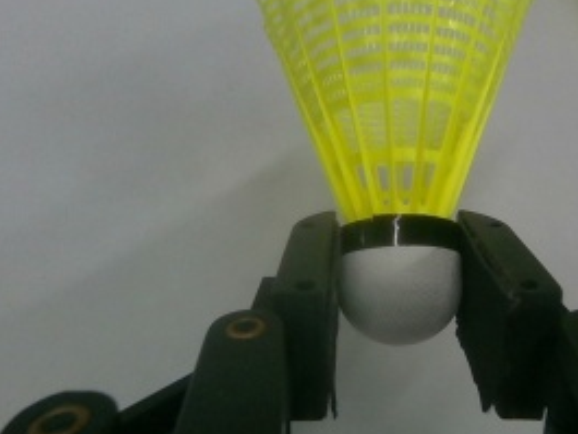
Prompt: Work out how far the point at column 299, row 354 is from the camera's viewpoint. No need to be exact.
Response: Approx. 75 mm.

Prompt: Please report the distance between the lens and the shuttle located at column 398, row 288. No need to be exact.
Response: Approx. 78 mm.

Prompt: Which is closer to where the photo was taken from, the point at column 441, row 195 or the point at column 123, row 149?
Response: The point at column 441, row 195.

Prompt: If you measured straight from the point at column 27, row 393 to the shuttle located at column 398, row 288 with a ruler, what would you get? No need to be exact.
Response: Approx. 102 mm.

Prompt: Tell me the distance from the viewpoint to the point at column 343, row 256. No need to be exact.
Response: Approx. 85 mm.

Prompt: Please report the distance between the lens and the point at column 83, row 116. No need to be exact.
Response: Approx. 163 mm.

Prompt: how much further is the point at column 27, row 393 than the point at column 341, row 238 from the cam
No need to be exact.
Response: Approx. 40 mm.

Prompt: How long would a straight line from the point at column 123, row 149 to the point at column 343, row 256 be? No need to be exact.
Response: Approx. 102 mm.

